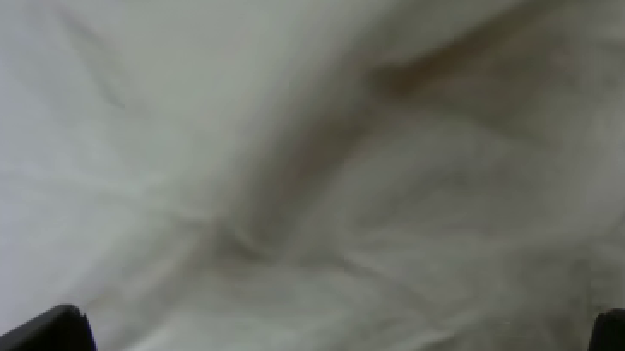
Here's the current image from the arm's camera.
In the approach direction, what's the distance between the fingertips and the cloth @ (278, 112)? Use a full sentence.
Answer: The forward distance from the fingertips along the gripper's pointing direction to the cloth @ (278, 112) is 10 cm.
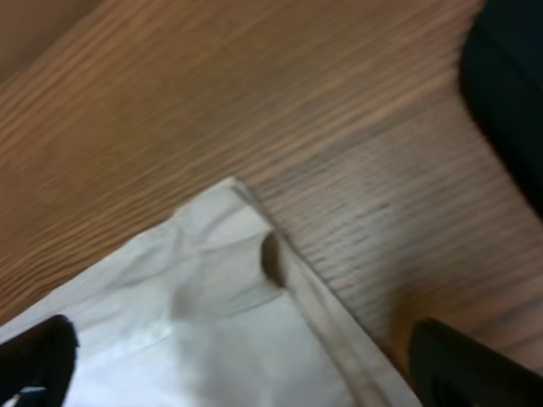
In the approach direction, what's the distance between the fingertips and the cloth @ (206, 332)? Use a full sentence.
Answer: The forward distance from the fingertips along the gripper's pointing direction to the cloth @ (206, 332) is 6 cm.
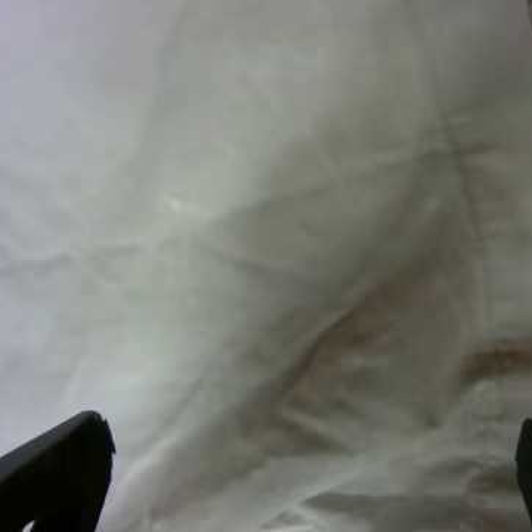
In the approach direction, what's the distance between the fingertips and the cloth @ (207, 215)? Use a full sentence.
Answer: The forward distance from the fingertips along the gripper's pointing direction to the cloth @ (207, 215) is 8 cm.
